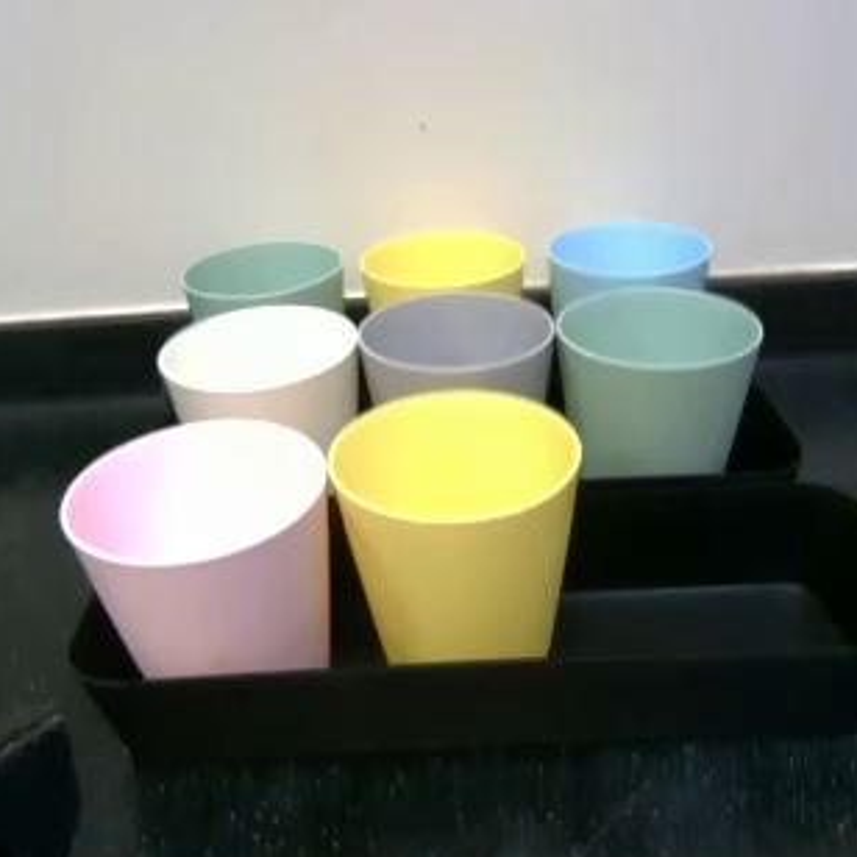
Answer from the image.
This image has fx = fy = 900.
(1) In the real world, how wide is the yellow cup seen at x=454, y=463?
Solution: 2.5 inches
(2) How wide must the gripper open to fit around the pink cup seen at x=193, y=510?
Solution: 2.7 inches
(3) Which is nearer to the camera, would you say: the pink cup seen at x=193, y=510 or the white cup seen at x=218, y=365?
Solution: the pink cup
